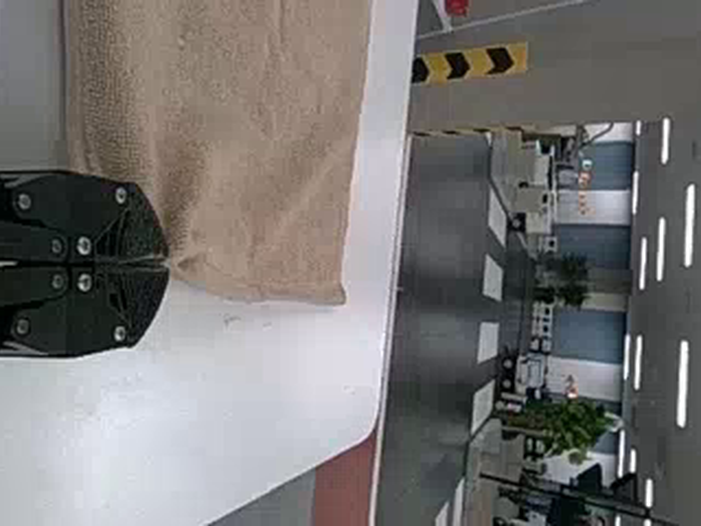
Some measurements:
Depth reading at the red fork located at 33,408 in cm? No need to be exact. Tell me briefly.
I can't spot any red fork.
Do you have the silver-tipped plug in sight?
No.
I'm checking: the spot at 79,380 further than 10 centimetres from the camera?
Yes.
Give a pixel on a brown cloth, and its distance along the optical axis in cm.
261,141, 35 centimetres
